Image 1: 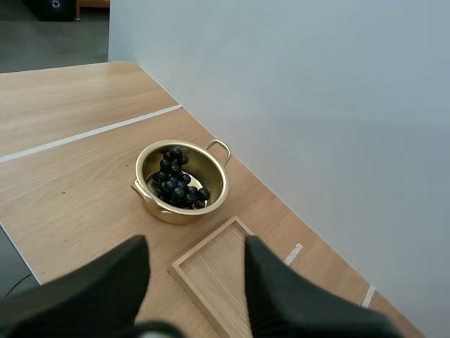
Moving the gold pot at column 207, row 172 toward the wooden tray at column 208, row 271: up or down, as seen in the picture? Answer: down
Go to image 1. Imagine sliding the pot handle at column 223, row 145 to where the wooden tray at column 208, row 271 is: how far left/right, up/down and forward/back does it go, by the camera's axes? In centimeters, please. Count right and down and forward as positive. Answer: (-2.4, 21.2, -9.2)
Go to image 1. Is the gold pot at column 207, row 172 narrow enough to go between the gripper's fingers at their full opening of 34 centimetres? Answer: Yes
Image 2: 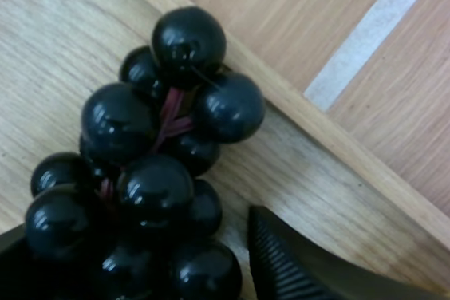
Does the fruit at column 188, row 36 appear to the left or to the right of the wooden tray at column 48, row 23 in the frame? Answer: right
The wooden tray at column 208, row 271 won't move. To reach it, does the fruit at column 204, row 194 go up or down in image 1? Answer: down
